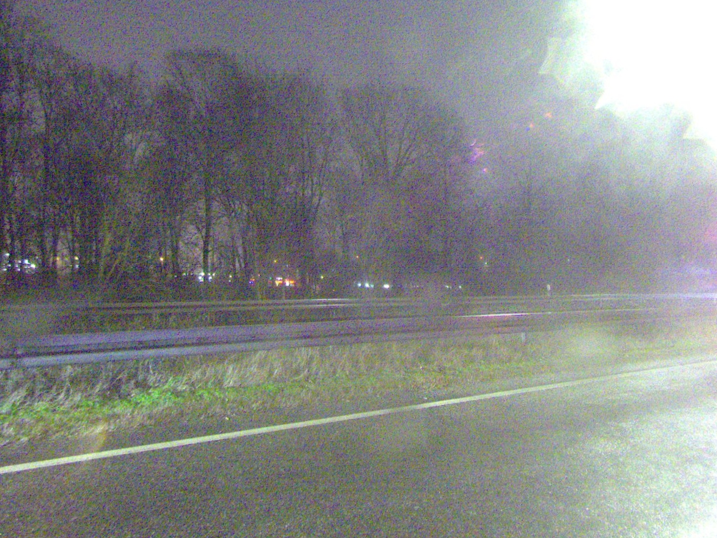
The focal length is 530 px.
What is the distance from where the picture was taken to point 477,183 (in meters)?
42.5

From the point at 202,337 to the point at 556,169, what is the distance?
57.0 metres

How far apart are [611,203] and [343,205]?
169 ft

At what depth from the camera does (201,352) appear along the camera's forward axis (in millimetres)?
6720

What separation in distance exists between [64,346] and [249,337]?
199 cm

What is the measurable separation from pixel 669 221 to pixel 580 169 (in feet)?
97.0

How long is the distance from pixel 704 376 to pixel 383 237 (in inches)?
685

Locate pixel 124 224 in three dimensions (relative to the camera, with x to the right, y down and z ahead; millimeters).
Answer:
(-8233, -1491, 18195)

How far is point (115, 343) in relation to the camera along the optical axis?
5.51 m

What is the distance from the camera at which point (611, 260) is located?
38.1 meters

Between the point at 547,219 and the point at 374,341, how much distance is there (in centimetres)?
5075

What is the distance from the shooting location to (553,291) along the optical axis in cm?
2575

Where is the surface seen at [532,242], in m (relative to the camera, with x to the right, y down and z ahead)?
(16.58, -2.45, 52.33)

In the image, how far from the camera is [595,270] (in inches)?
1515

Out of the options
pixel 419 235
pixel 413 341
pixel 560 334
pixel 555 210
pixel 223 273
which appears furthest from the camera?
pixel 555 210

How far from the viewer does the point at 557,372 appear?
777cm

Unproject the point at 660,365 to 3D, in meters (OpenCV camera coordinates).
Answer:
(4.67, 1.44, 8.60)

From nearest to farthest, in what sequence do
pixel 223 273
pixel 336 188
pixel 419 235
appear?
1. pixel 336 188
2. pixel 223 273
3. pixel 419 235

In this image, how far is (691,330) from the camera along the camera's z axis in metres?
12.2

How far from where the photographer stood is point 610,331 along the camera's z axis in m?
10.7

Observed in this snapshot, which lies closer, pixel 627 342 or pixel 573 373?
pixel 573 373

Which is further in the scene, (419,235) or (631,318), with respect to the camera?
(419,235)

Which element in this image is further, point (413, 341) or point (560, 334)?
point (560, 334)
